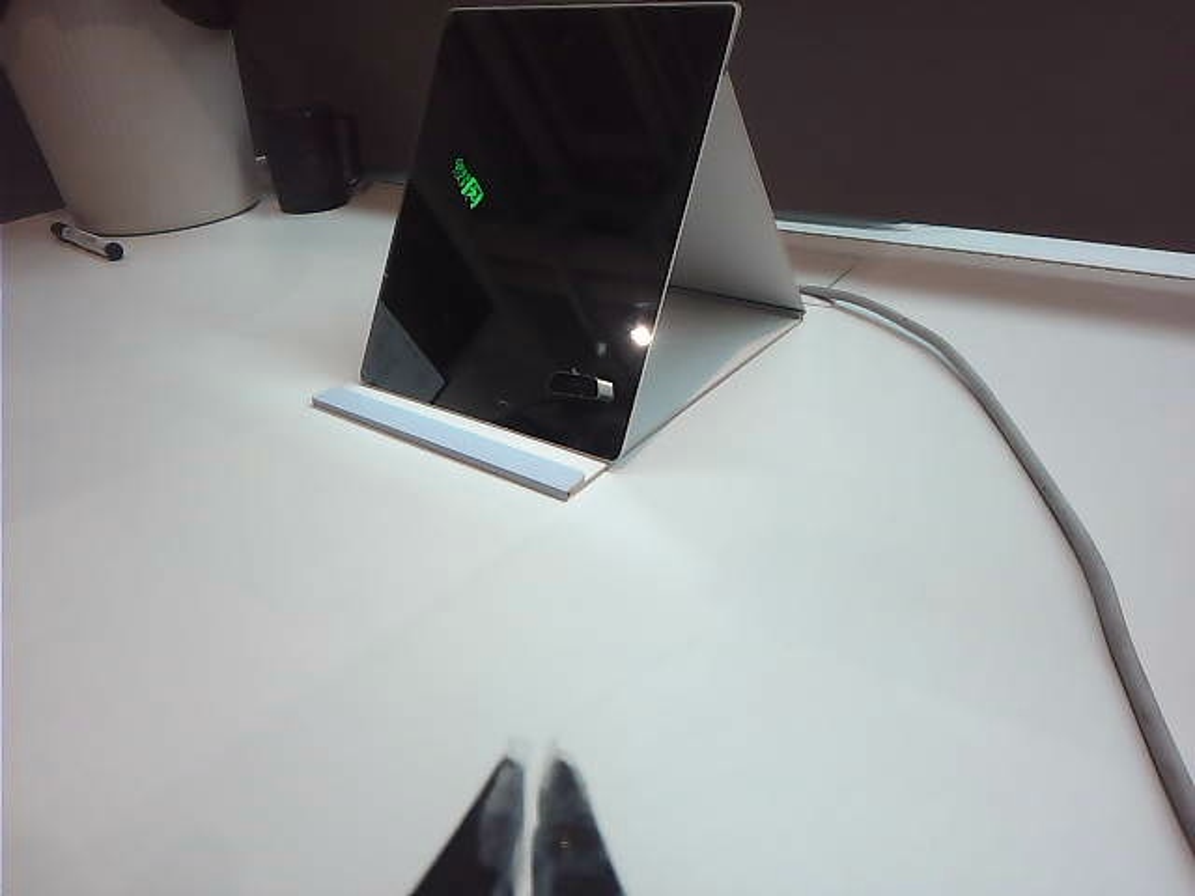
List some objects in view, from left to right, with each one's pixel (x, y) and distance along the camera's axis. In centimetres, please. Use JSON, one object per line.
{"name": "white marker", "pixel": [111, 251], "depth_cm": 79.3}
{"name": "white bucket", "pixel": [135, 109], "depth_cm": 80.7}
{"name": "black mug", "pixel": [310, 150], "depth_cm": 88.8}
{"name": "black tablet", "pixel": [533, 249], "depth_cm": 46.8}

